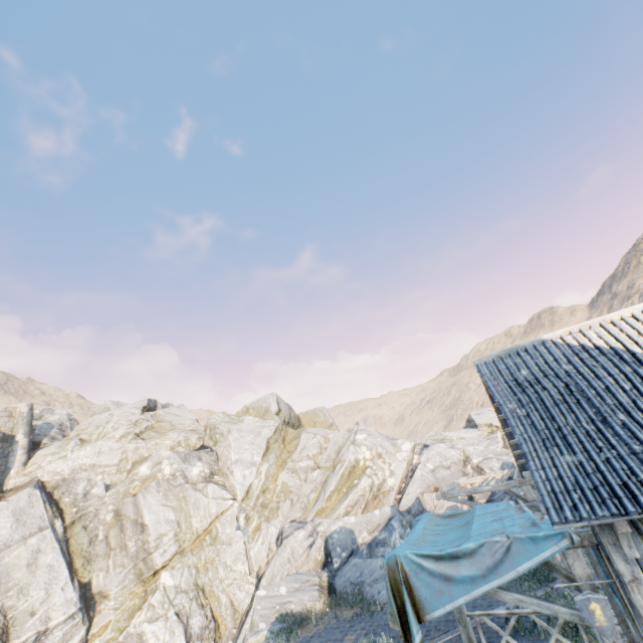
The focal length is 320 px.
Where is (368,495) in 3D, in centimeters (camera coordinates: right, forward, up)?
(282, 1944, -1054)

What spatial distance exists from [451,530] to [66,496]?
2732 cm

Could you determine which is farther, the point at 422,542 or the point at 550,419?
the point at 422,542

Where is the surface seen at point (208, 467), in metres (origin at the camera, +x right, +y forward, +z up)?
(-8.67, 24.66, -11.21)

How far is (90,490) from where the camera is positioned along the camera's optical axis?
2364 centimetres

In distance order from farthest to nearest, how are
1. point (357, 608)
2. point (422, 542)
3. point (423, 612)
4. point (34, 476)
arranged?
point (34, 476) > point (357, 608) > point (422, 542) > point (423, 612)

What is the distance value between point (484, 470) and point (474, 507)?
476 inches

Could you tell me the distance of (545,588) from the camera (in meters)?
10.0

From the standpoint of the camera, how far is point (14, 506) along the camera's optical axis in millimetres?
20750

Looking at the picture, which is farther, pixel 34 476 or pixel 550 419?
pixel 34 476

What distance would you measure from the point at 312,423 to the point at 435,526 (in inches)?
1058

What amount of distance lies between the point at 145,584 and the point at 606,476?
2481cm

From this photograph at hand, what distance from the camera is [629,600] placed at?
186 inches

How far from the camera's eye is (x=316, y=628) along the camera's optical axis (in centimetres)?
1125

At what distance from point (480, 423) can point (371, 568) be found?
1939 cm

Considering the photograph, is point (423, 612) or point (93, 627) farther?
point (93, 627)

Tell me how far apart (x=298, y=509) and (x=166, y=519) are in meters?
8.88

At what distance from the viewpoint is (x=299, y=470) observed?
2481 centimetres

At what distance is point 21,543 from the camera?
19609 millimetres

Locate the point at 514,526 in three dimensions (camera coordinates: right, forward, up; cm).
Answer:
(359, 596, -381)

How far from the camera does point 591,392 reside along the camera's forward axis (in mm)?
6031

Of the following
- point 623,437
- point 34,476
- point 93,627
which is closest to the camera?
point 623,437

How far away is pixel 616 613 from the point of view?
6695 millimetres
